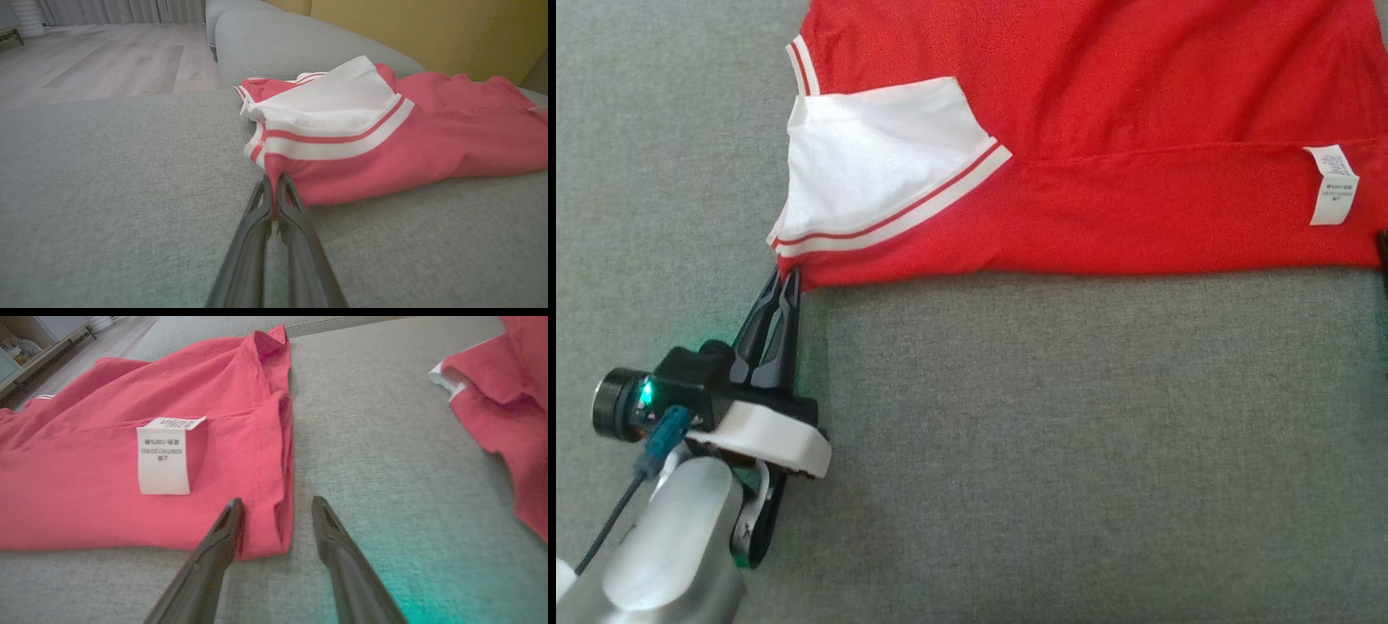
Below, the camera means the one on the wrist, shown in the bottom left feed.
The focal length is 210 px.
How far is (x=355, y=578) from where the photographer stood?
65mm

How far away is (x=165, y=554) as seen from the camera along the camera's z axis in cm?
10.0

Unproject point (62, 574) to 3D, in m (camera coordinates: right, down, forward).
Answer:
(-0.109, 0.045, 0.103)

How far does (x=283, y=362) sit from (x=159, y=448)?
0.420 ft

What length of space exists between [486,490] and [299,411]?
0.341ft

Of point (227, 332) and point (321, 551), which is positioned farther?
point (227, 332)

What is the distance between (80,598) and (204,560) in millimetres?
74

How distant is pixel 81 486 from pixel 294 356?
0.193 m

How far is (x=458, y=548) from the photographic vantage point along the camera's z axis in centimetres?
7.8

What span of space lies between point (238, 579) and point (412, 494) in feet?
0.275

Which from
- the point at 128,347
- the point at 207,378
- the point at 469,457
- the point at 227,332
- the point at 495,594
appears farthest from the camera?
the point at 128,347

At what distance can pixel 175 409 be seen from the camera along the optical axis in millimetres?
161

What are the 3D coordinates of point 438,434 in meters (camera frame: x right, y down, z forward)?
(0.086, -0.028, 0.108)

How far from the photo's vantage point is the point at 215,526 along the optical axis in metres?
0.089

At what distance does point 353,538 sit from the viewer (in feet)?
0.285

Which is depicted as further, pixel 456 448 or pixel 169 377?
pixel 169 377

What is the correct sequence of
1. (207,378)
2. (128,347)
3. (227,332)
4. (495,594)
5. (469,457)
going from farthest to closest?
(128,347)
(227,332)
(207,378)
(469,457)
(495,594)

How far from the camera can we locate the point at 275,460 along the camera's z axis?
10.8cm

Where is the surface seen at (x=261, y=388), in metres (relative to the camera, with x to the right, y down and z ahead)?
(-0.009, -0.068, 0.145)

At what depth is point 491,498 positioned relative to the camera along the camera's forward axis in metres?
0.085

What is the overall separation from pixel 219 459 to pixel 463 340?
214mm

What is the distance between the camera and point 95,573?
0.327 feet

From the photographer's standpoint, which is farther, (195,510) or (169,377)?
(169,377)
